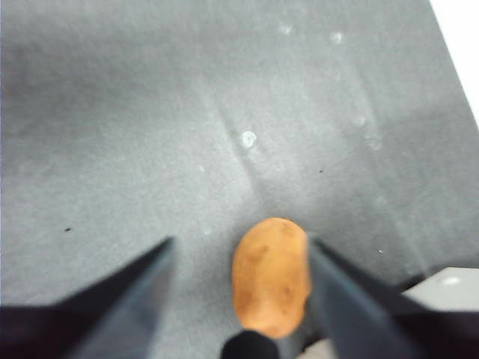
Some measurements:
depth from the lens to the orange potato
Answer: Roughly 25.3 centimetres from the viewpoint.
